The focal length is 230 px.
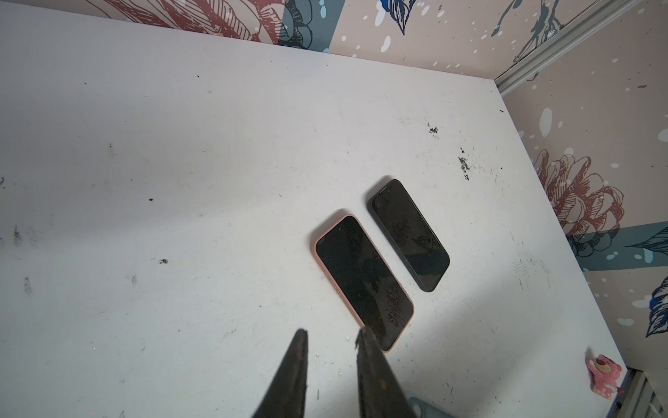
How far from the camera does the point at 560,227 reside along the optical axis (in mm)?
566

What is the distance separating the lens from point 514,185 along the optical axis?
0.528 metres

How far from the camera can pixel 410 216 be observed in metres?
0.348

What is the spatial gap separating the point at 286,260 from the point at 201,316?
9.1cm

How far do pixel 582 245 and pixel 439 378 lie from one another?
0.575 m

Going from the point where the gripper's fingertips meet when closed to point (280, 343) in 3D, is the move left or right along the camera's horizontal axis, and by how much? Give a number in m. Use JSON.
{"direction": "left", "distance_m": 0.051}

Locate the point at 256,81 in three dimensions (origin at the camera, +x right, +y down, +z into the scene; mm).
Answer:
(-101, -152, 314)

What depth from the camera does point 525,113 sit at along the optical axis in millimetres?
647

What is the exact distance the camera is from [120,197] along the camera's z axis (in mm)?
214

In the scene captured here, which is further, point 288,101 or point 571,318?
point 571,318

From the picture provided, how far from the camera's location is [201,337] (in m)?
0.210

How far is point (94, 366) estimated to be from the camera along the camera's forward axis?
0.177 m

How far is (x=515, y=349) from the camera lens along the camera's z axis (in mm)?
377

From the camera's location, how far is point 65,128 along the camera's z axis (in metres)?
0.211

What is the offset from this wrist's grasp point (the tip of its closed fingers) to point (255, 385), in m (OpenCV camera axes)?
(-0.071, 0.106, 0.123)

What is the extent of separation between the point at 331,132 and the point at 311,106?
0.046m

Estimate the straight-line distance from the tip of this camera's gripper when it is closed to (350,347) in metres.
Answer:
0.199

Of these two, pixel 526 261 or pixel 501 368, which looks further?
pixel 526 261

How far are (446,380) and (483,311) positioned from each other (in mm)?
125

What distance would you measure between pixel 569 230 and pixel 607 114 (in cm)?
26.3

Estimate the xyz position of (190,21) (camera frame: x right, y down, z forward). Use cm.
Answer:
(-17.9, -21.5, 29.6)

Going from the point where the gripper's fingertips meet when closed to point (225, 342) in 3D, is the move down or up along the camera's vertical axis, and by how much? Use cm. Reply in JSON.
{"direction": "down", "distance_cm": 6.8}

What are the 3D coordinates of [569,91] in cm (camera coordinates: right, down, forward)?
(57.2, -25.3, 56.5)

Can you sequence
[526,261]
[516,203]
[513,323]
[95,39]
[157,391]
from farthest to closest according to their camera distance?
1. [516,203]
2. [526,261]
3. [513,323]
4. [95,39]
5. [157,391]

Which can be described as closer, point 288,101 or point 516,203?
point 288,101

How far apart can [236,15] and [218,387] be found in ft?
1.303

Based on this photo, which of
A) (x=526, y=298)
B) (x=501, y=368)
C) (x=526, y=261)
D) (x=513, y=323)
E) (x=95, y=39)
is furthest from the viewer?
(x=526, y=261)
